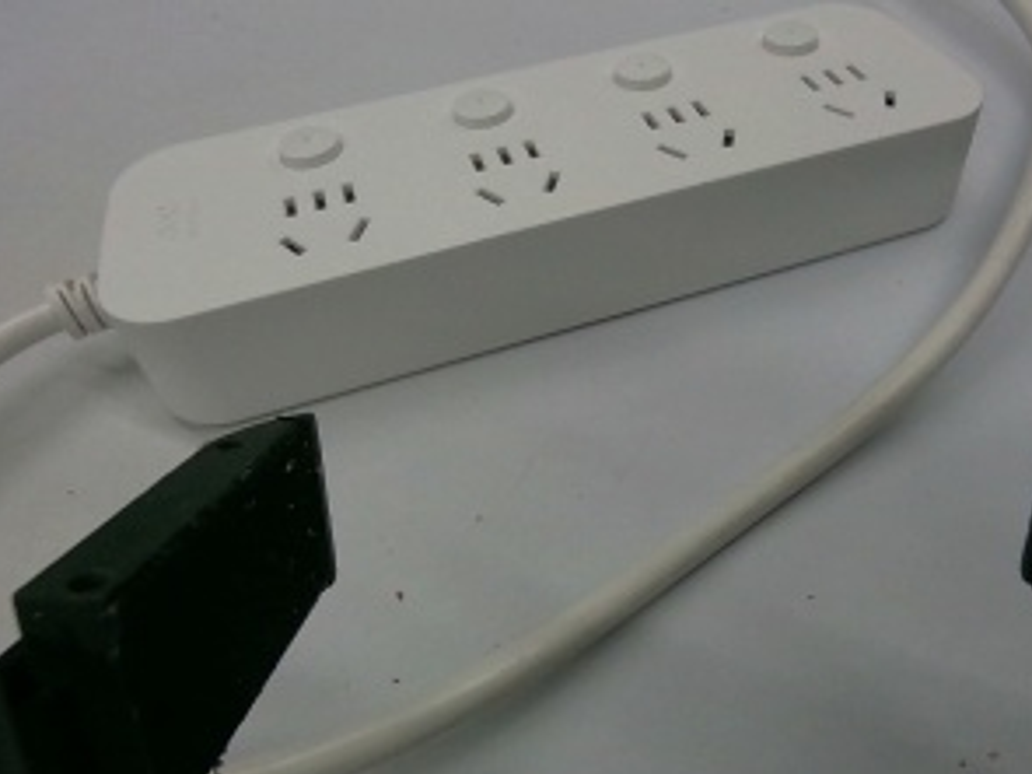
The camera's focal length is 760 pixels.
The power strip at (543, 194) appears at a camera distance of 0.163 m.
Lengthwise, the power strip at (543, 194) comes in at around 0.195 m.
